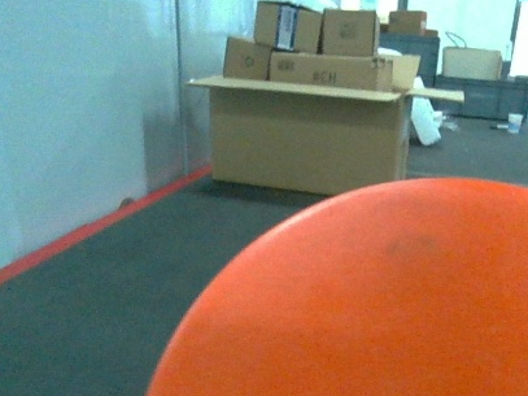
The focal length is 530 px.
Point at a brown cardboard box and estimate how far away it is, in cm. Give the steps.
Position in the image: (247, 59)
Endpoints: (224, 55), (269, 63)
Span in pixels = sqrt((269 - 224)^2 + (63 - 55)^2) = 46 px
Physical span: about 11.5 cm
Depth = focal length * physical span / span in pixels = 530 * 11.5 / 46 = 132.5 cm
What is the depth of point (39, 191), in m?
0.867
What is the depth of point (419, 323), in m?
0.077
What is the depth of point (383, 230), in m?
0.090
